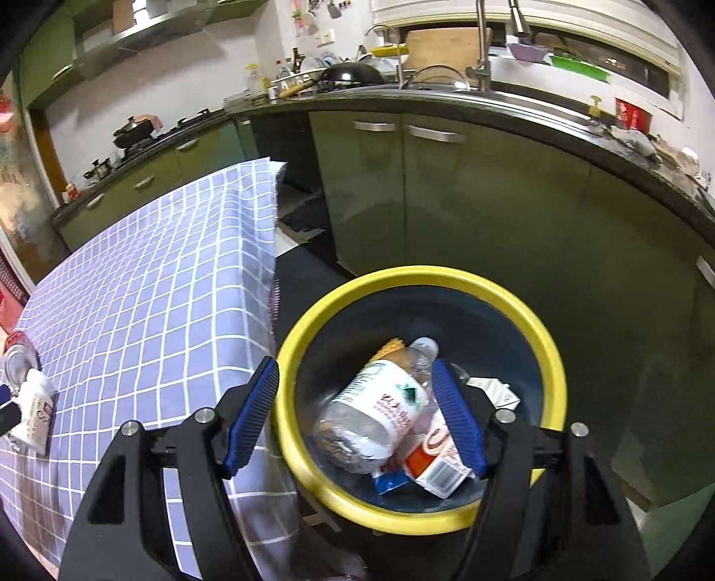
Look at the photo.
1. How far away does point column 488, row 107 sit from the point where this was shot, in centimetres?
35.8 centimeters
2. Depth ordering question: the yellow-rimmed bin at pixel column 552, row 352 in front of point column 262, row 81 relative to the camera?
Yes
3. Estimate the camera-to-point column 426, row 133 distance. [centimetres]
47.2 centimeters
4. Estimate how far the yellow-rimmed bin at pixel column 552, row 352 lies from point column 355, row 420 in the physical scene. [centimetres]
17.0 centimeters
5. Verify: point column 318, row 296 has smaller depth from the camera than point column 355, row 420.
No
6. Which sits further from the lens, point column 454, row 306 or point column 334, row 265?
Point column 334, row 265
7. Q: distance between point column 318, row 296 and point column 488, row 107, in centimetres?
99.9 centimeters
